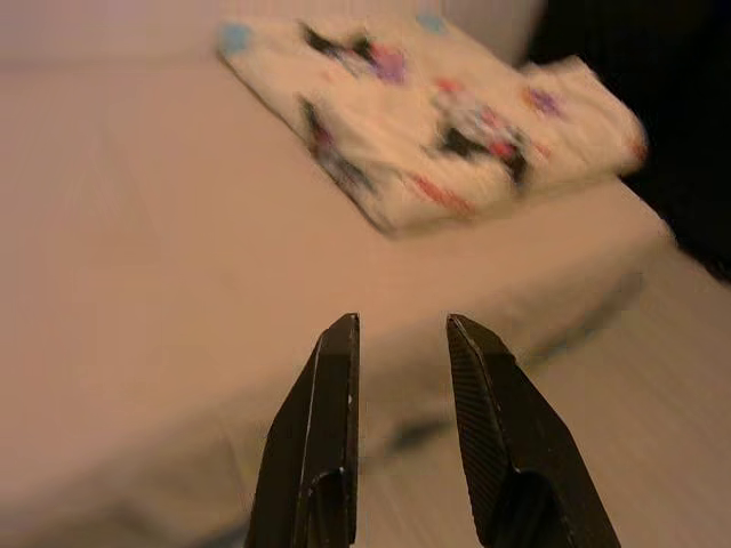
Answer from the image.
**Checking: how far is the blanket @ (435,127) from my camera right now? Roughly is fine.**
Roughly 82 cm.

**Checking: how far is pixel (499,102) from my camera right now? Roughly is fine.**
Roughly 90 cm.

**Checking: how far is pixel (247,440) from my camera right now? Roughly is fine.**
Roughly 52 cm.

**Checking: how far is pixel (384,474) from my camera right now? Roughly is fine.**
Roughly 89 cm.

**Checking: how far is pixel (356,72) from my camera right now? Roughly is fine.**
Roughly 104 cm.

